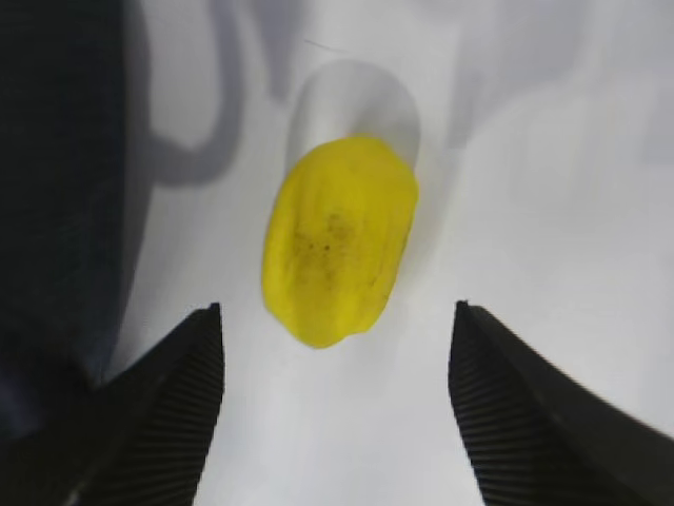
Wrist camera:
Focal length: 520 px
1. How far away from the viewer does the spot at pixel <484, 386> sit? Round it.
~0.10m
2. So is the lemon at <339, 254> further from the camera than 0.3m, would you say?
no
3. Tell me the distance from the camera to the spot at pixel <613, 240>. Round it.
~0.17m
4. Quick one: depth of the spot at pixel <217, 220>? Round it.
~0.20m
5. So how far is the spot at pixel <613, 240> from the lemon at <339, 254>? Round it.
~0.09m
